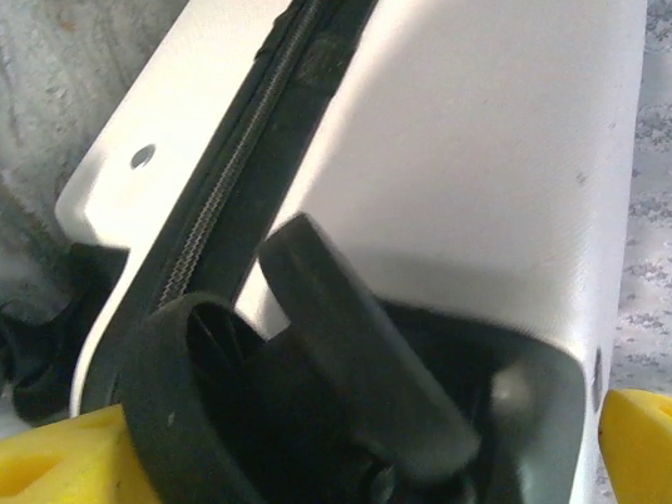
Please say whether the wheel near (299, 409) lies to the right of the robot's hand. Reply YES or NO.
NO
